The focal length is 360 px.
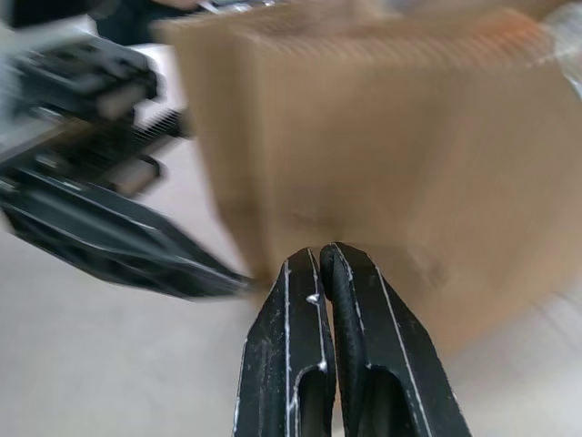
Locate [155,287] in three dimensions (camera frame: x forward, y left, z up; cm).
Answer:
(10.8, 3.9, -2.1)

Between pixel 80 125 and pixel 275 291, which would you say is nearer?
pixel 275 291

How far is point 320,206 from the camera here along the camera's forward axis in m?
0.099

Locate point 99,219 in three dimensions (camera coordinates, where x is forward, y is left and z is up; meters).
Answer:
(0.105, 0.055, 0.000)

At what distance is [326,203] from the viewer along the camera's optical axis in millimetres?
98

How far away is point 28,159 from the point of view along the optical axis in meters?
0.110

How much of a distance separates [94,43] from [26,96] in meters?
0.035

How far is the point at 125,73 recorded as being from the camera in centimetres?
13.8

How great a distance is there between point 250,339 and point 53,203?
83mm

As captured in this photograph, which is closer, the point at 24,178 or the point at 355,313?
the point at 355,313

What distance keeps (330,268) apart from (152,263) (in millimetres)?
51

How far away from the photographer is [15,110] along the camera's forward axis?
11.9 centimetres

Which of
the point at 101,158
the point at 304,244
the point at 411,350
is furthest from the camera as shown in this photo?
the point at 101,158

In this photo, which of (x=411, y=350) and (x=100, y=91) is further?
(x=100, y=91)

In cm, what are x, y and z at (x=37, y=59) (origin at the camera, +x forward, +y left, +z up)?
(12.1, 8.5, 5.4)

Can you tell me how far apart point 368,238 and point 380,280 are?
24 mm

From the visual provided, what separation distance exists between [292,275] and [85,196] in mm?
70

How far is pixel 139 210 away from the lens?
0.345ft

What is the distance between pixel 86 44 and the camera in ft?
0.447

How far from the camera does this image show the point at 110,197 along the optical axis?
107 millimetres

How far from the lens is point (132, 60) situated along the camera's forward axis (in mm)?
143

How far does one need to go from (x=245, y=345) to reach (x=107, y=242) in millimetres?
59

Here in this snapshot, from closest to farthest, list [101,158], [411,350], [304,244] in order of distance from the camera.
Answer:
1. [411,350]
2. [304,244]
3. [101,158]
